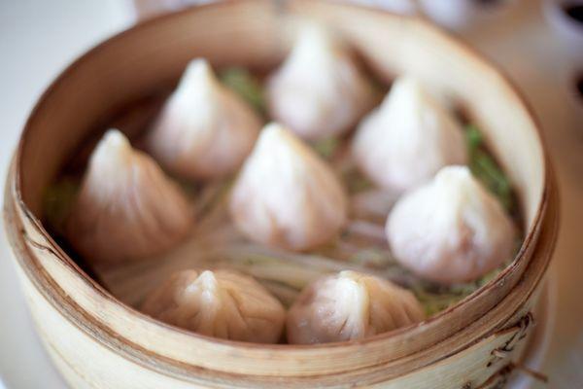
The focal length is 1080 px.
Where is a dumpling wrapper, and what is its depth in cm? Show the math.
Location: (218, 305)
Edges: (150, 294), (284, 318)
Size in pixels = √((284 − 150)² + (318 − 294)²) = 136 px
Real size ≈ 4.7 cm
Depth = focal length × real size / size in pixels = 1080 × 4.7 / 136 = 37.3 cm
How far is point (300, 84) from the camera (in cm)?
46.5
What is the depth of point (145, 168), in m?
0.415
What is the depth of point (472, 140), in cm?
45.2
